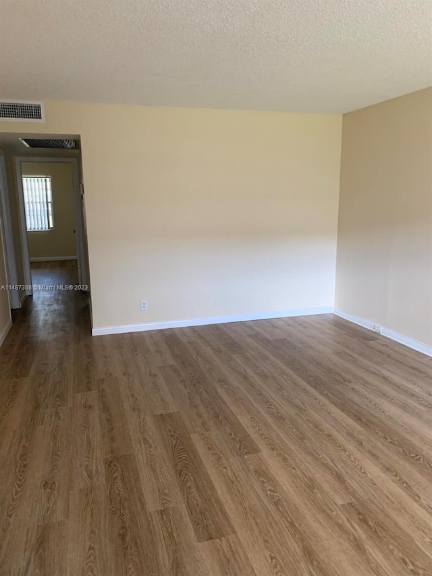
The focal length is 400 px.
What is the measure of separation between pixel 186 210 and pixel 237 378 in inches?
81.8

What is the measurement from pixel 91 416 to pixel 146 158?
2.75m

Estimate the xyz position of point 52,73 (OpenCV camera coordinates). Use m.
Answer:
(-1.26, -1.65, 3.08)

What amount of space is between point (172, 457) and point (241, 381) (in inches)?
44.6

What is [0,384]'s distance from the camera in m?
3.29

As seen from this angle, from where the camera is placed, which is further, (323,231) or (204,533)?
(323,231)

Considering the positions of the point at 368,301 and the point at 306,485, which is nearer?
the point at 306,485

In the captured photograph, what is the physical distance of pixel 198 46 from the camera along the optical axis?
255 cm

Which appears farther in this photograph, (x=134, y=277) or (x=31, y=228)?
(x=31, y=228)

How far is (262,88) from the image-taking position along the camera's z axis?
3539mm

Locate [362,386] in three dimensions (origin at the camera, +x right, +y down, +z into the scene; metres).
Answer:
(1.18, 0.80, 3.24)

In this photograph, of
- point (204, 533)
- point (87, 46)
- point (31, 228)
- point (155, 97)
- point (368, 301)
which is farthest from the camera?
point (31, 228)

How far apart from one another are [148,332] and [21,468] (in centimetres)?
243

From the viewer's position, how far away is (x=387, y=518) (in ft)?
6.15

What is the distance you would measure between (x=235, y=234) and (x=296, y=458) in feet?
9.67

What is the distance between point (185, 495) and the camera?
6.67ft

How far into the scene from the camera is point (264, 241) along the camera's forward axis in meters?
4.89

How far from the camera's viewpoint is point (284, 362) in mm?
3730

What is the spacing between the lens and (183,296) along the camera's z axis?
186 inches

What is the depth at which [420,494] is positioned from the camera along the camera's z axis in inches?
79.9

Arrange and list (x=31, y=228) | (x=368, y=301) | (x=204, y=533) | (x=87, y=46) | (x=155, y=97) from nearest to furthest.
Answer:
(x=204, y=533)
(x=87, y=46)
(x=155, y=97)
(x=368, y=301)
(x=31, y=228)

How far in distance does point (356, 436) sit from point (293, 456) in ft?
1.58

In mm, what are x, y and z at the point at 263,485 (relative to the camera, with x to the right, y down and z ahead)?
(251, 1041, 2109)
